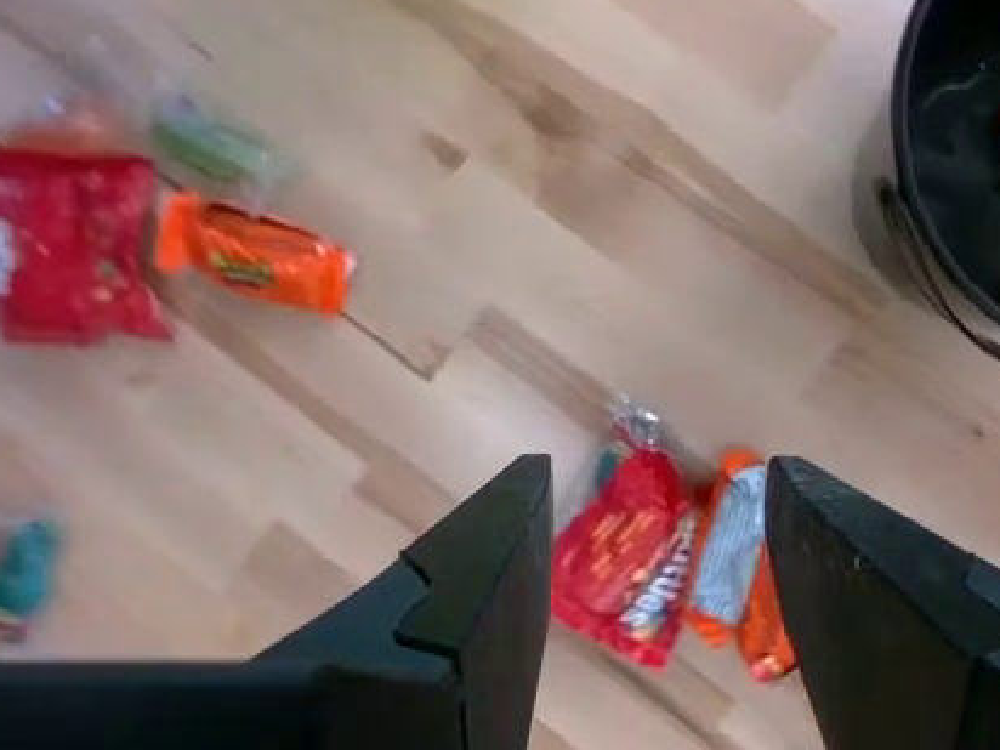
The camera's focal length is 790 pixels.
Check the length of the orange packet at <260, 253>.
about 8.1 cm
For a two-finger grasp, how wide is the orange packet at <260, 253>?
about 3.3 cm
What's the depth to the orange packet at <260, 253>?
about 32.1 cm
